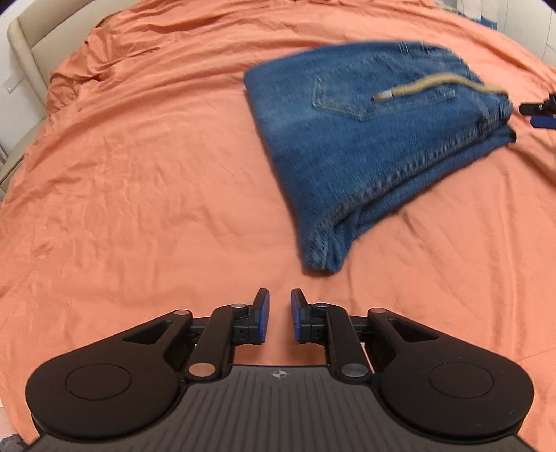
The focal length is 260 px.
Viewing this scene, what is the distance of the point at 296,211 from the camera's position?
200 mm

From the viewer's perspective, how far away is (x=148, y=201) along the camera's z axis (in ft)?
0.82

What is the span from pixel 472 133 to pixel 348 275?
0.652 ft

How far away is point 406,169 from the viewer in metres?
0.19

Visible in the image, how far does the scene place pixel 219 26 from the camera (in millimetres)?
548

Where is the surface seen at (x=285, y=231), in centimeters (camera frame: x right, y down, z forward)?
(0.6, -0.1, 20.5)

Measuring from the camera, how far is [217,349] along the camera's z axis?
0.07 m

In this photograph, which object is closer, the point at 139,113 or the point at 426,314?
the point at 426,314

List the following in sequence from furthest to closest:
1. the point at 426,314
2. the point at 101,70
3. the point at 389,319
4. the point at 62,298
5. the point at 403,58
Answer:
the point at 101,70 > the point at 403,58 > the point at 62,298 > the point at 426,314 > the point at 389,319

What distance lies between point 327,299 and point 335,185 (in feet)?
0.28

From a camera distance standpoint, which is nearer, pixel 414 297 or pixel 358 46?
pixel 414 297

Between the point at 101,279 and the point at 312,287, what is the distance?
20.0cm

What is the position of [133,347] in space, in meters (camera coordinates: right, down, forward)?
(-0.044, 0.035, 0.063)

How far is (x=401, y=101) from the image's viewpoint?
21.9cm

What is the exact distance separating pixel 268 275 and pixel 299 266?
2.4cm

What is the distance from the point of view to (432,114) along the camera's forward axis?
0.647 ft

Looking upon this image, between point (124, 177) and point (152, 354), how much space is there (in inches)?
11.55

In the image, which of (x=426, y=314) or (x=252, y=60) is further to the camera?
(x=252, y=60)

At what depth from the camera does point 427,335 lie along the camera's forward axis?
7.4cm

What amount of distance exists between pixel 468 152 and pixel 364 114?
11.8 cm

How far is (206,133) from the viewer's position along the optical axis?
29.2 centimetres

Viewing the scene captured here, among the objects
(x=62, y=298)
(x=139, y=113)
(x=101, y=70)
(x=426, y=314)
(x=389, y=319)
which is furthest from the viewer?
(x=101, y=70)

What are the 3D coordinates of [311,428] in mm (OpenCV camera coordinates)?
(7, 40, 41)
